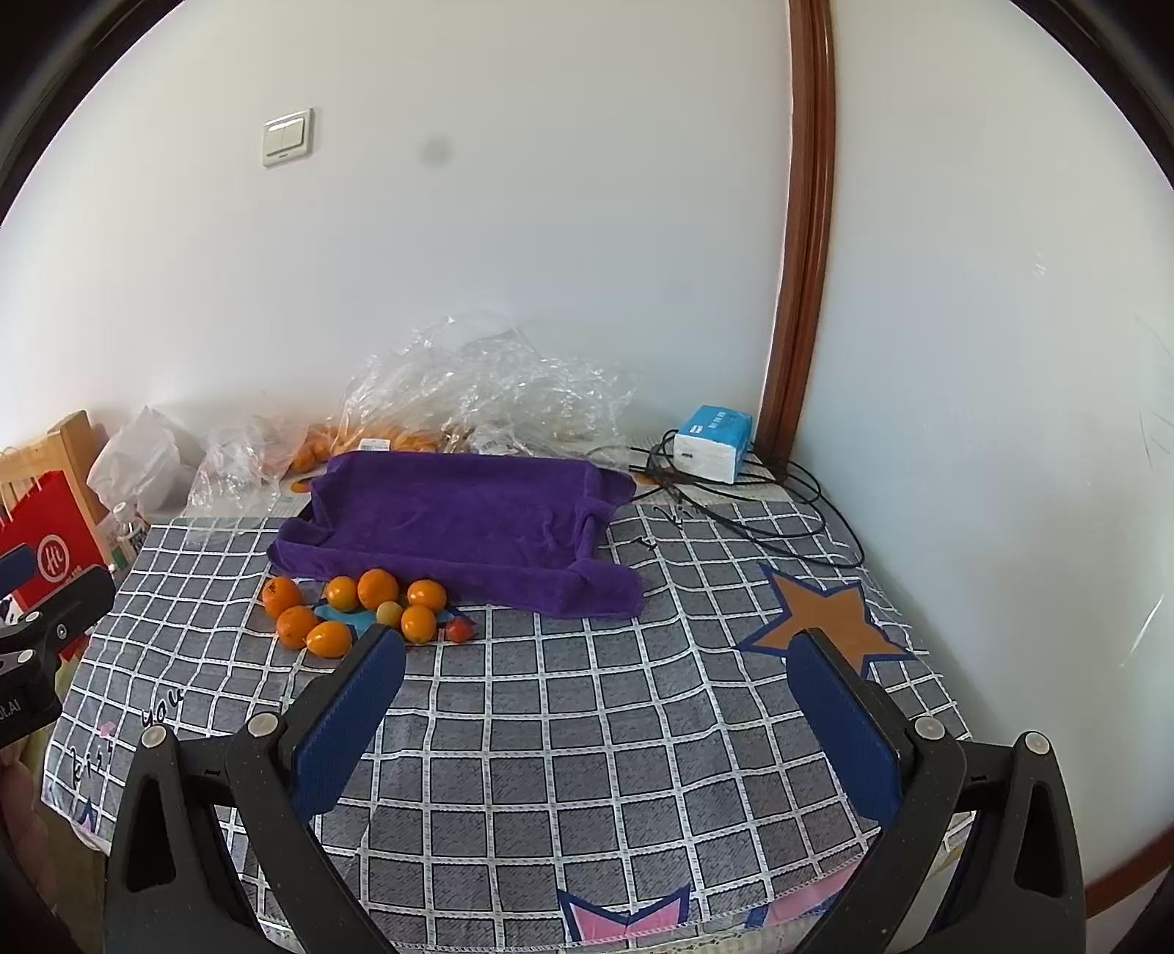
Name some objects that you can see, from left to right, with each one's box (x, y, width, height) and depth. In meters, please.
- clear plastic bag: [183, 417, 124, 128], 0.476 m
- orange fruit: [260, 577, 42, 42], 0.337 m
- purple towel: [268, 451, 375, 167], 0.480 m
- orange fruit: [275, 605, 45, 44], 0.315 m
- orange fruit: [305, 620, 46, 38], 0.318 m
- orange fruit: [323, 576, 36, 36], 0.360 m
- clear plastic bag: [332, 317, 301, 152], 0.623 m
- orange fruit: [357, 568, 42, 43], 0.364 m
- small yellow fruit: [376, 600, 28, 27], 0.352 m
- orange fruit: [400, 605, 37, 39], 0.347 m
- orange fruit: [407, 580, 41, 33], 0.372 m
- black cable: [630, 430, 235, 139], 0.635 m

